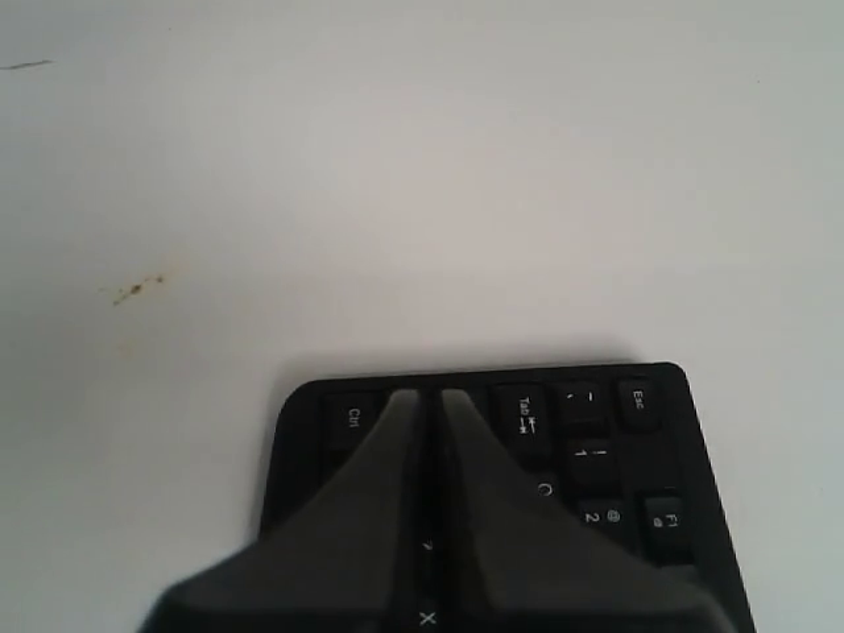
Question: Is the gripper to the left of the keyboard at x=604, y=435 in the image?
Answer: yes

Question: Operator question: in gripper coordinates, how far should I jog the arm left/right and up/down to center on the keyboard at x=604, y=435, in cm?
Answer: You'd move 5.8 cm to the right and 4.4 cm down.

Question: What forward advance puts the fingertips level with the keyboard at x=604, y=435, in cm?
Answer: Around 7.9 cm to go.

